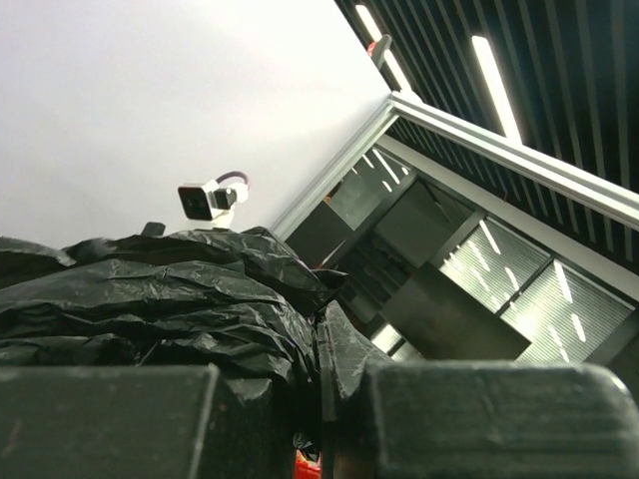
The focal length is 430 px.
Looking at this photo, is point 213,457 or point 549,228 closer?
point 213,457

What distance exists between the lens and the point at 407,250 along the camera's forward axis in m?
4.220

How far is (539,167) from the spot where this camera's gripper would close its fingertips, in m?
0.566

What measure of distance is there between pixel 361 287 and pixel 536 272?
1.650 meters

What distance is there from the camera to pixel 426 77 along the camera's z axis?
2984 millimetres

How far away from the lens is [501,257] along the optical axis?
3544mm

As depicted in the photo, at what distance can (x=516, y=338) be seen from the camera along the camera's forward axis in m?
3.039

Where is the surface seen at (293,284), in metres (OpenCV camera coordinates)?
(-0.008, 0.014, 0.129)

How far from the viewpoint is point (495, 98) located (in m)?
2.470

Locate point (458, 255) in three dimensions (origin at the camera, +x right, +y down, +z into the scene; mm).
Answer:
(1213, 143, 3761)

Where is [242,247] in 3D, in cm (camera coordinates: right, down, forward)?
(-2.3, 0.3, 13.1)

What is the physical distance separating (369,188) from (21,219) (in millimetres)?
3951

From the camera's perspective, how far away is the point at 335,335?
96 millimetres

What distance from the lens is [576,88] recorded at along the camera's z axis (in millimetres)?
2047

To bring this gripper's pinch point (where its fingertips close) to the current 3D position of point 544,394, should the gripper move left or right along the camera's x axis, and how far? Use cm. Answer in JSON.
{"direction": "right", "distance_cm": 2.1}

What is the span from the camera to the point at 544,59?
2.058 metres

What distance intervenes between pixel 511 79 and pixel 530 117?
0.901 feet

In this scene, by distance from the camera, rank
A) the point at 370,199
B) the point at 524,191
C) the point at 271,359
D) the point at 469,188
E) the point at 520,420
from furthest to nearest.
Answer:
the point at 370,199
the point at 469,188
the point at 524,191
the point at 271,359
the point at 520,420

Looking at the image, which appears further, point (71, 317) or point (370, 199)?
point (370, 199)

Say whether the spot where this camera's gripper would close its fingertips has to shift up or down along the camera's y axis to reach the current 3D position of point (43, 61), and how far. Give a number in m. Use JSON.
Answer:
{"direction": "up", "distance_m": 0.248}

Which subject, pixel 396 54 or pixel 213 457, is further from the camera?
pixel 396 54

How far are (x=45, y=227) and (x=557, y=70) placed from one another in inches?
87.64

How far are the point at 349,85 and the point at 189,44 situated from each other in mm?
296

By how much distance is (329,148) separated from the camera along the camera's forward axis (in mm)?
843

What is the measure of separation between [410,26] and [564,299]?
222.2 centimetres

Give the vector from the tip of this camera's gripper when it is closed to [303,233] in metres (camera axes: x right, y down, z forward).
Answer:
(-0.035, -0.034, 0.884)

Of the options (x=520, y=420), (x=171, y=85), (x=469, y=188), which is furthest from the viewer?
(x=469, y=188)
